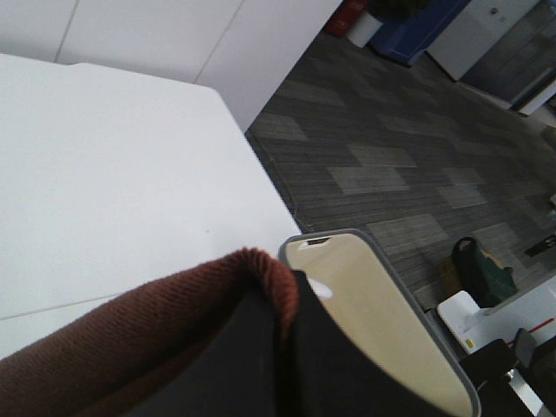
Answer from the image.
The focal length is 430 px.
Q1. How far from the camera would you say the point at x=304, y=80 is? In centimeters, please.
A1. 387.5 centimeters, roughly.

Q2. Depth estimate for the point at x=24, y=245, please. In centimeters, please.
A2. Maybe 65.6 centimeters.

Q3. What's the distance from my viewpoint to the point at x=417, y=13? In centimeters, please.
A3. That's 550.4 centimeters.

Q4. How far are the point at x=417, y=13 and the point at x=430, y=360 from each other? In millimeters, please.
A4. My estimate is 5610 millimeters.

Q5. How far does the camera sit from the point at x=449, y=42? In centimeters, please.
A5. It's 702.1 centimeters away.

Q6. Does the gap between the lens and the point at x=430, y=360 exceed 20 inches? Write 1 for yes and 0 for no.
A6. 1

